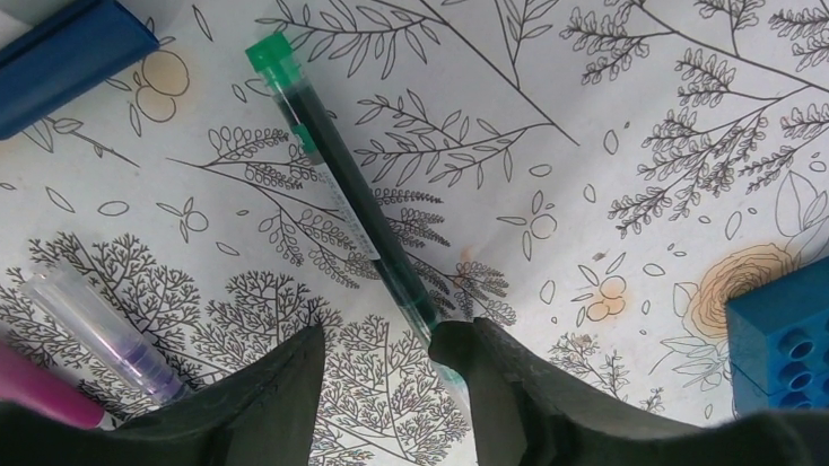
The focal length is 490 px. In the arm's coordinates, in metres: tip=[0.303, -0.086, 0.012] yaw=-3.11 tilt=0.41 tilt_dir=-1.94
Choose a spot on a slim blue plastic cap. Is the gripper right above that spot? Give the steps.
Slim blue plastic cap: at (90, 41)
Where the gripper would land: (392, 320)
Offset right in the picture: about -0.062 m
Offset up in the picture: about 0.081 m
Picture right, in the arm's axes = (cos(yaw), sin(yaw)) = (cos(-3.11), sin(-3.11)) = (-1.000, -0.032)
Picture up, in the arm's axes = (-sin(yaw), cos(yaw)) = (0.032, -1.000)
Move = offset right * picture right + offset up * picture up = -0.062 * (-1.000, -0.032) + 0.081 * (0.032, -1.000) = (0.065, -0.079) m
Target = tip + move = (0.303, -0.086) + (0.065, -0.079) = (0.368, -0.165) m
Distance to move = sqrt(0.065^2 + (-0.079)^2) = 0.102 m
Lined up (within 0.02 m)? 0.102 >= 0.02, so no
